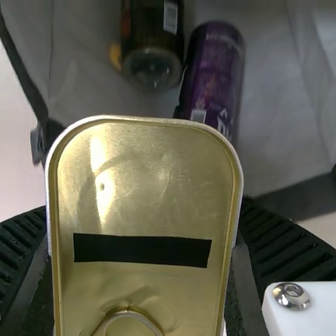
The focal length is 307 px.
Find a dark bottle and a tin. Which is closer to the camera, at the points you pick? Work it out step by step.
Dark bottle: at (152, 46), depth: about 27.7 cm
Tin: at (144, 179), depth: about 9.0 cm
Depths: 9.0 < 27.7
Closer: tin
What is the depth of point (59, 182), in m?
0.089
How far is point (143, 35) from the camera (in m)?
0.278
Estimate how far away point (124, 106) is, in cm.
27.9
